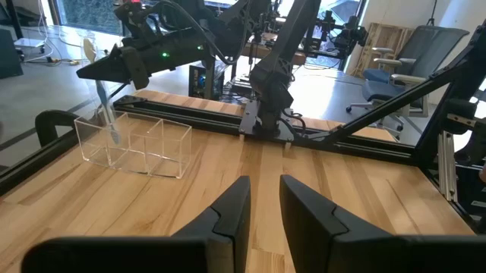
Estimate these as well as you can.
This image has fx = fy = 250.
How far left or right of the fingertips is the holder at pixel (115, 138), in centimeters? Tell me briefly.
=> From here, 23.3 centimeters to the left.
Tell me the distance between the camera and the holder at pixel (115, 138). Give it in centimeters. Tell me briefly.
=> Looks like 41.8 centimeters.
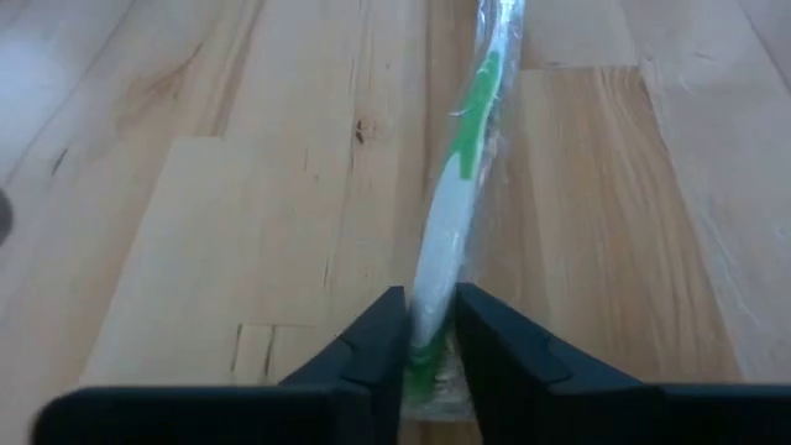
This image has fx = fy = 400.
How far left or right of the fingertips is the green toothbrush at pixel (460, 186), in centimeters? Tell me briefly.
=> From here, 0.9 centimeters to the right.
Tell me the distance between the camera and the green toothbrush at pixel (460, 186). Give it in centimeters. Tell me briefly.
=> Looks like 12.1 centimeters.
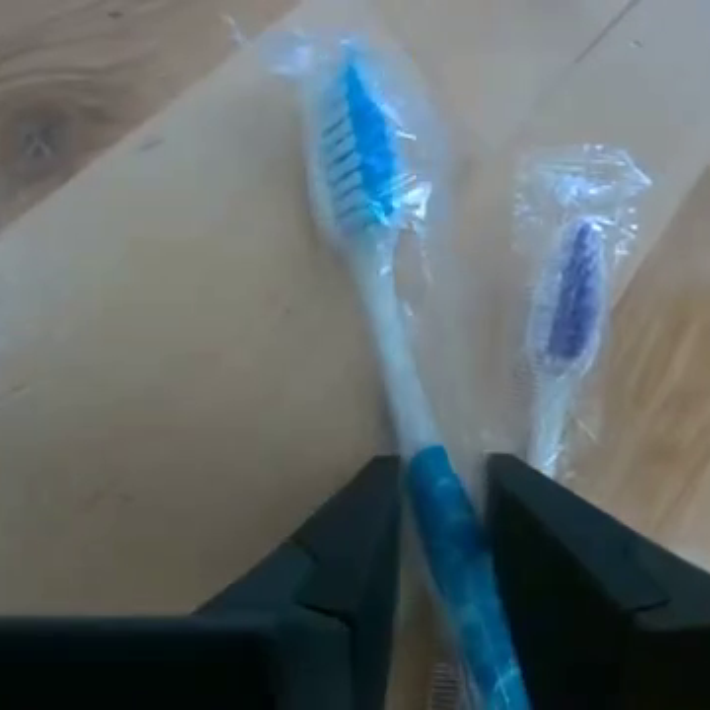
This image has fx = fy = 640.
How far left or right of the fingertips is the blue toothbrush at pixel (389, 314), in centimeters? Tell me briefly.
=> From here, 1.0 centimeters to the left.
Tell me the distance between the camera and the blue toothbrush at pixel (389, 314). Give it in centimeters. Tell me briefly.
=> Looks like 11.0 centimeters.
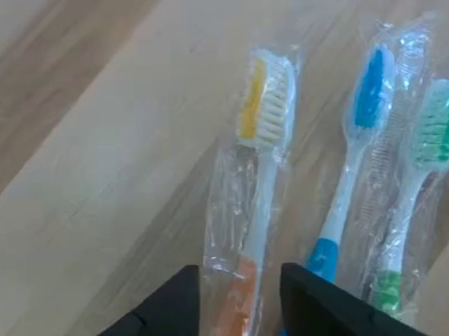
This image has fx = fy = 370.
How far left or right of the fingertips is the orange toothbrush at pixel (260, 217), in centimeters? Tell me briefly.
=> From here, 0.7 centimeters to the right.
Tell me the distance between the camera and the orange toothbrush at pixel (260, 217). Give it in centimeters. Tell me briefly.
=> Looks like 12.3 centimeters.
